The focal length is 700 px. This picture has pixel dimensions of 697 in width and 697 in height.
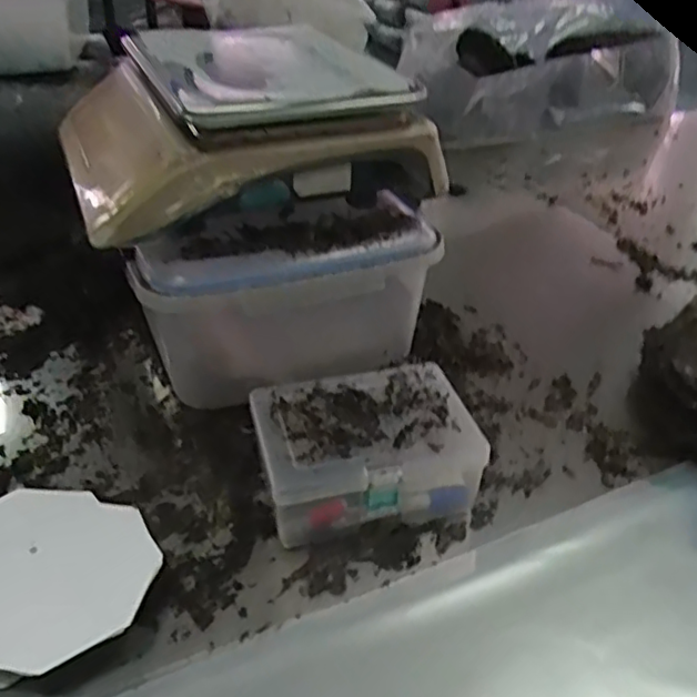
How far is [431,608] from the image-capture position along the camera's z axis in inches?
20.21

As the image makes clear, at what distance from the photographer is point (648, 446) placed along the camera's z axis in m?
0.67

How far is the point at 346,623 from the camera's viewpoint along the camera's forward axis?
0.51m

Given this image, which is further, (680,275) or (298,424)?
(680,275)

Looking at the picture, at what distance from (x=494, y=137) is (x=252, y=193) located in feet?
2.72

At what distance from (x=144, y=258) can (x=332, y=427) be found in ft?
0.78

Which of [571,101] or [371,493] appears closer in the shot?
[371,493]

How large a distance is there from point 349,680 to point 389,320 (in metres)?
0.36

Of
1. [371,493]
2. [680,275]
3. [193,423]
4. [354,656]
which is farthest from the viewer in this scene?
[680,275]

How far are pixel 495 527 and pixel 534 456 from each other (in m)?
0.10

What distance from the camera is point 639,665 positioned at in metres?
0.48

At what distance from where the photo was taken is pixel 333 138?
645 millimetres

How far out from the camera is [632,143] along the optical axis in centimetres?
150.2

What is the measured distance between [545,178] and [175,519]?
1.16m

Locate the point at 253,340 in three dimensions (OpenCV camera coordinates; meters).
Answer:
(-0.089, -0.008, 0.651)

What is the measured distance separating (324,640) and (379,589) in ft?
0.20

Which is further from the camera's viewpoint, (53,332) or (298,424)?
(53,332)

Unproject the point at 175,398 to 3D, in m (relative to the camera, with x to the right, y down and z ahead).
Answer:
(-0.176, 0.051, 0.710)

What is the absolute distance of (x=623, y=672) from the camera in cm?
47.4

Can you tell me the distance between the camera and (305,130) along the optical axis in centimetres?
63.2

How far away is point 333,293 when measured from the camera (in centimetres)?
65.5

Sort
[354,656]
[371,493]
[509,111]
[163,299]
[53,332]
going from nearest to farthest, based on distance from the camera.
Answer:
[354,656] → [371,493] → [163,299] → [53,332] → [509,111]

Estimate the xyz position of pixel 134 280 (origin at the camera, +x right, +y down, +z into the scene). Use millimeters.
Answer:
(-200, -64, 652)
